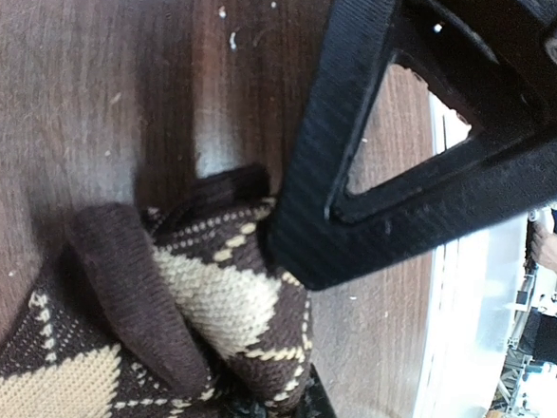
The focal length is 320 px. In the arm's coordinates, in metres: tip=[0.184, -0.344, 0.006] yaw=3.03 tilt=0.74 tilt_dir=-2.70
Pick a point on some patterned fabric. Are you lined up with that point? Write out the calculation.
Patterned fabric: at (170, 325)
Going straight down, the gripper lands at: (267, 369)
Gap right in the picture ≈ -0.038 m
Gap up in the picture ≈ 0.033 m
Picture right, in the arm's axes = (cos(yaw), sin(yaw)) = (cos(3.03), sin(3.03)) = (-0.994, 0.111)
Picture up, in the arm's axes = (-sin(yaw), cos(yaw)) = (-0.111, -0.994)
Move = gap right · picture right + gap up · picture up = -0.038 · (-0.994, 0.111) + 0.033 · (-0.111, -0.994) = (0.034, -0.037) m
New position = tip + move = (0.184, -0.344) + (0.034, -0.037) = (0.218, -0.381) m
Distance to move = √(0.034² + (-0.037)²) = 0.050 m
Lined up (within 0.02 m)? 0.050 ≥ 0.02, so no
